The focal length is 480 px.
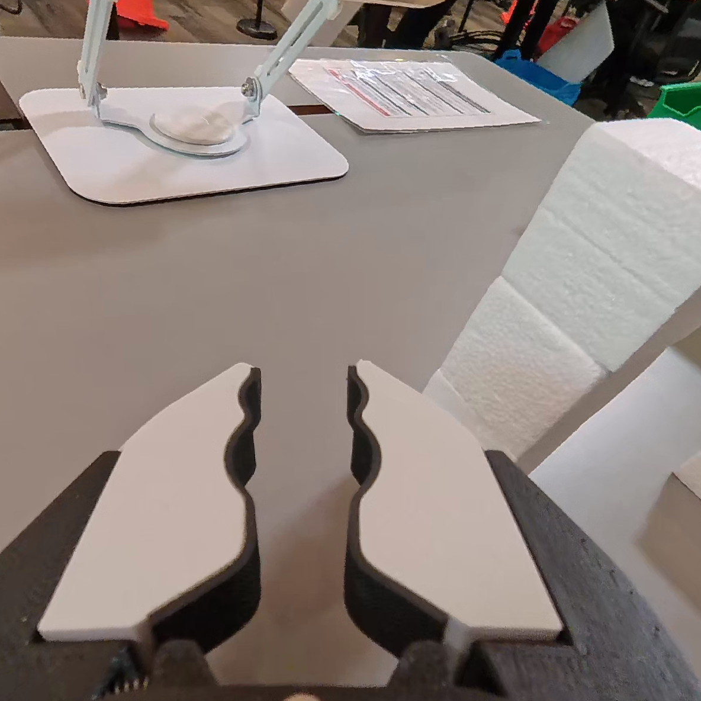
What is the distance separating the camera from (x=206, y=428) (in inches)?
3.77

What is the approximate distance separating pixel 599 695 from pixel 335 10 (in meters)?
0.393

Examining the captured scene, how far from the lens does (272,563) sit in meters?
0.176

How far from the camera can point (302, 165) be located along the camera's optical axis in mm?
407

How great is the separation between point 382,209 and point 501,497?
343mm

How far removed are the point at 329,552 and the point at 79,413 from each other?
12.4 cm

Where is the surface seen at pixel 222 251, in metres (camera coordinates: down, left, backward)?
(-0.061, 0.083, -0.306)

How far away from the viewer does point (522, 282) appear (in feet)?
0.543

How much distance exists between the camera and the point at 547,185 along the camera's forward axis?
1.706ft

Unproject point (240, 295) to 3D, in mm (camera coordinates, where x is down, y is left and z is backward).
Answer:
(-31, 67, -282)

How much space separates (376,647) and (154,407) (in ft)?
0.451

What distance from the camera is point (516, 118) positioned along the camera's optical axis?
0.632 m

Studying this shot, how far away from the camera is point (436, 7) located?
2716 mm

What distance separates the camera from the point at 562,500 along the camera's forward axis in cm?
23.7

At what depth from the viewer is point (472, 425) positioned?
19.6 cm

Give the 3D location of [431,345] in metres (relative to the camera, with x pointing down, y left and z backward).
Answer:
(-0.001, -0.047, -0.296)
